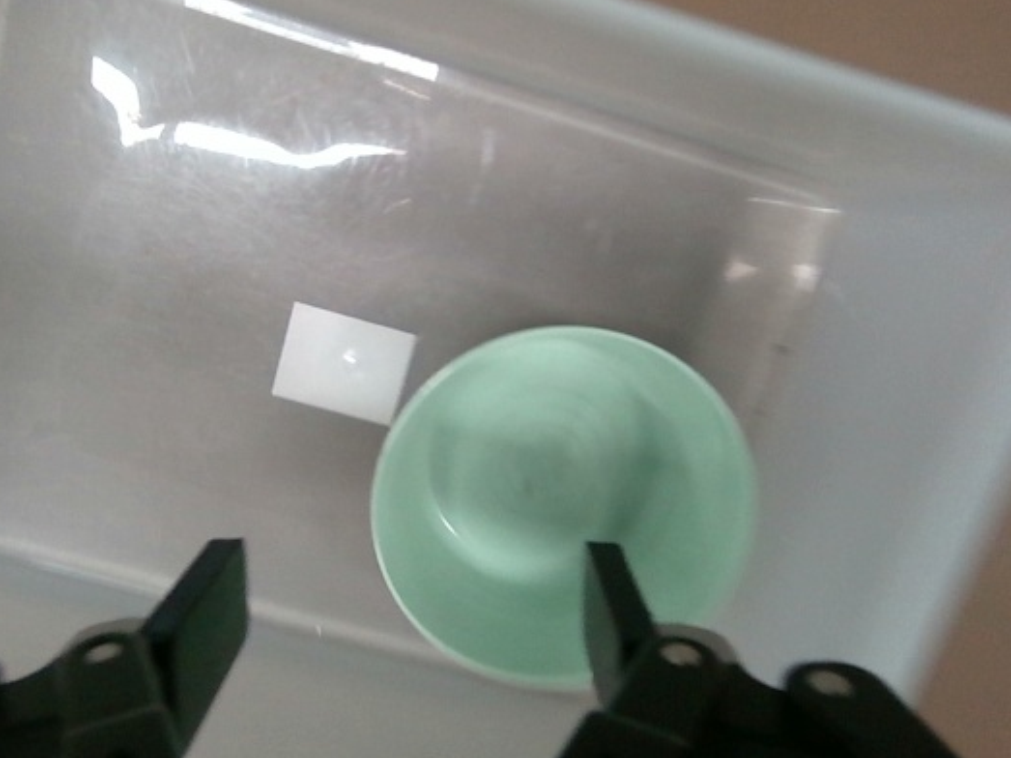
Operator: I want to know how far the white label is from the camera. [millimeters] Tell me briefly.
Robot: Seen from the camera, the white label lies at a depth of 270mm.
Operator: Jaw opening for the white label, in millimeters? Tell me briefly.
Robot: The white label is approximately 46mm in width.
